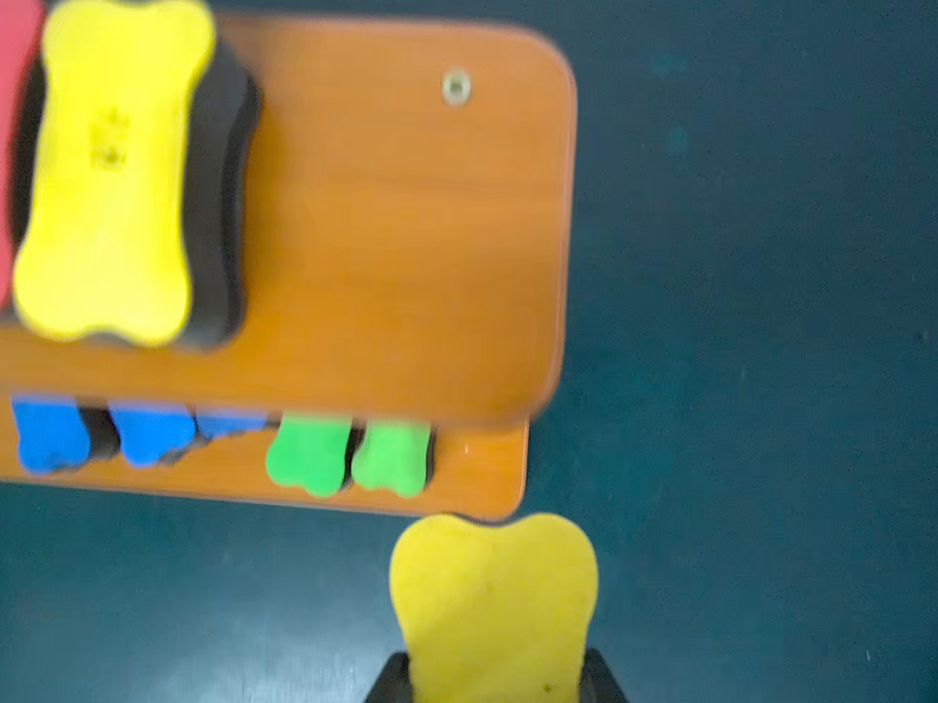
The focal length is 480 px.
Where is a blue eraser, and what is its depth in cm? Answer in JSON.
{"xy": [158, 430], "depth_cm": 23.7}
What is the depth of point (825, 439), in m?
0.260
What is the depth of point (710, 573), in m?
0.256
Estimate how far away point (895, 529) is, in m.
0.255
